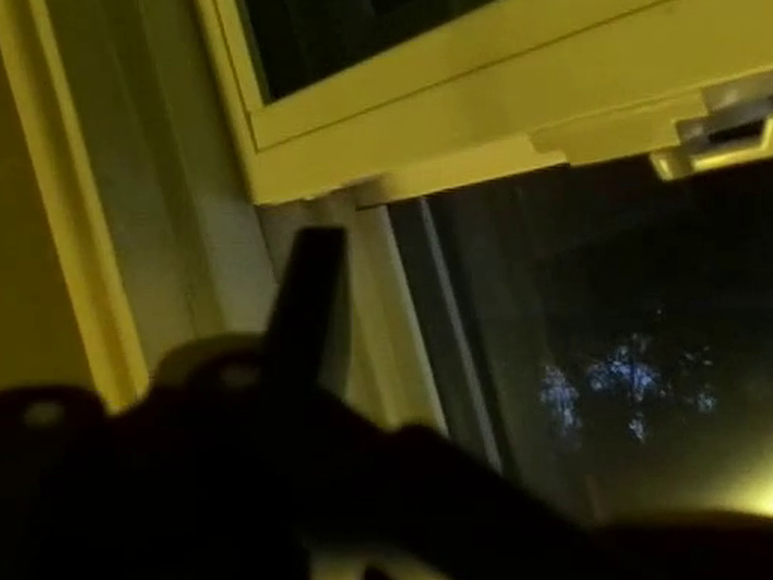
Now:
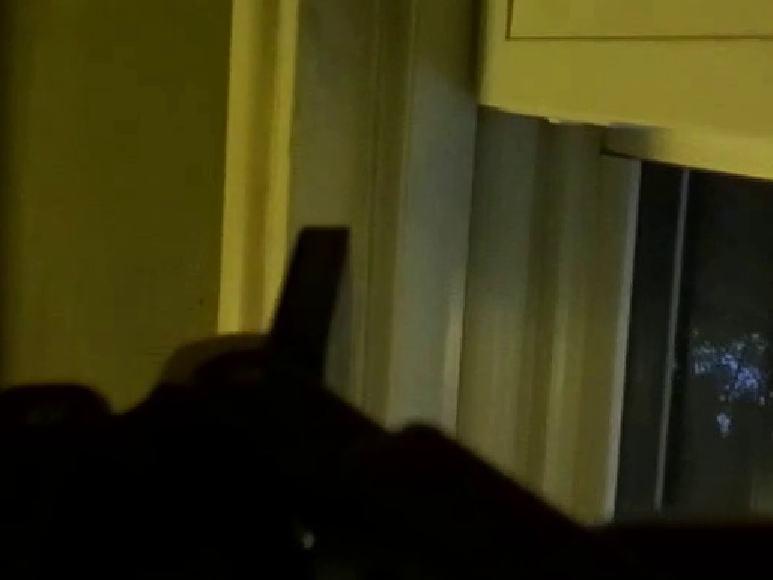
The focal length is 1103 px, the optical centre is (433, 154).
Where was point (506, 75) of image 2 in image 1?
[263, 179]
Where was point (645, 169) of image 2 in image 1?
[391, 210]
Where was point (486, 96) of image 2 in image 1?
[256, 200]
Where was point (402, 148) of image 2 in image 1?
[210, 260]
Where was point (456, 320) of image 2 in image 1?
hidden
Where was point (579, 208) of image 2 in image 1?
[359, 257]
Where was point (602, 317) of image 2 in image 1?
[405, 332]
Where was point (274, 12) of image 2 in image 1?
[76, 194]
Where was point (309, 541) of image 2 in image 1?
on the gripper
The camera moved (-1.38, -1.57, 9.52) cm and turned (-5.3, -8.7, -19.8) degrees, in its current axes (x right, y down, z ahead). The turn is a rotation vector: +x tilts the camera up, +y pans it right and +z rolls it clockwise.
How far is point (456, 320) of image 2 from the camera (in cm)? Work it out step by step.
Same point in image 1: hidden, so can't triangulate
Depth by eye ≈ 33.1 cm
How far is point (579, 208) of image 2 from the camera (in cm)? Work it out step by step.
Same point in image 1: (359, 257)
Lens distortion: small
Corrected for the turn = (359, 257) rotated by (5.3, 8.7, 19.8) degrees = (511, 154)
Parallax in x = 511 - 579 = -68 px
Pixels from centre = 511 - 433 = 78 px
Depth = (focal length · move right - pixels from centre · move ahead) / parallax = (1103 · (-1.38) - 78 · 9.52) / (-68) = (-1522.14 - 742.56) / (-68) = -2264.7 / (-68) = 33.3 cm
